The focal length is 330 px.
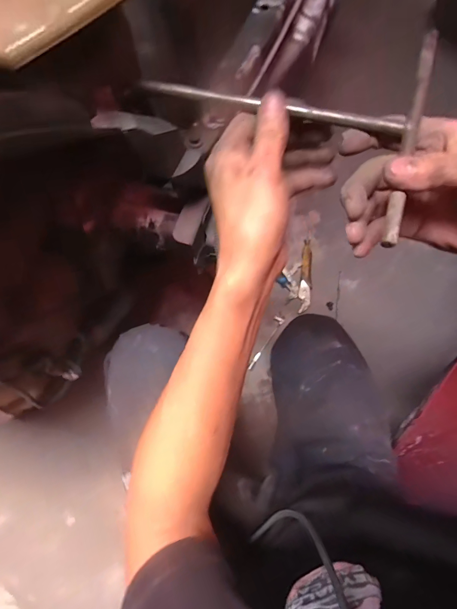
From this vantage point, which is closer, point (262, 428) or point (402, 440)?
point (402, 440)

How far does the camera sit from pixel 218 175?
9.54 inches

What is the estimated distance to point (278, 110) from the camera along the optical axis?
0.238m

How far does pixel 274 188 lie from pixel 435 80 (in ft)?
4.313

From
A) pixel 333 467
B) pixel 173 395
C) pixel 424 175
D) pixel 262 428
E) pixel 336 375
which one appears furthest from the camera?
pixel 262 428

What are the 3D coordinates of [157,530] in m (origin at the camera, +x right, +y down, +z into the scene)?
(-0.056, 0.179, 0.263)

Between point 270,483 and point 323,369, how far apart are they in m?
0.221

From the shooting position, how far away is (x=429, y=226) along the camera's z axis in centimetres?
26.0

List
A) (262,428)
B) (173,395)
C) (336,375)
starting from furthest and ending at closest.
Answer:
(262,428) → (336,375) → (173,395)

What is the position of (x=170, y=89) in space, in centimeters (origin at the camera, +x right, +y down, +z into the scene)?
(-4.6, -17.1, 26.3)

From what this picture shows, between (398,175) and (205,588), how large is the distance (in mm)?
306

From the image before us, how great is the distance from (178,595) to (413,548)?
18.8 cm

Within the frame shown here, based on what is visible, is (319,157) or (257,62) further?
(257,62)

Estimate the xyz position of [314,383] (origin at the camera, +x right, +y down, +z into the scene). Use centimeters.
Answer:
(15.5, 14.3, 60.0)

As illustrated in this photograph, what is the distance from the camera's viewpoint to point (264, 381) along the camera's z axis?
84.8cm

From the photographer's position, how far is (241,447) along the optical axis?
82.3cm

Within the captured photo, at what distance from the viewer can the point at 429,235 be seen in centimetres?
26.4

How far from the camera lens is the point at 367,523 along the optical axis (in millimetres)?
327

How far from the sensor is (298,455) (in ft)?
1.732

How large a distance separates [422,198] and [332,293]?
2.240 ft

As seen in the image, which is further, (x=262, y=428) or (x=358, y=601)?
(x=262, y=428)

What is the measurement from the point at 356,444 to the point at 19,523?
802 mm

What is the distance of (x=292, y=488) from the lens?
490 mm
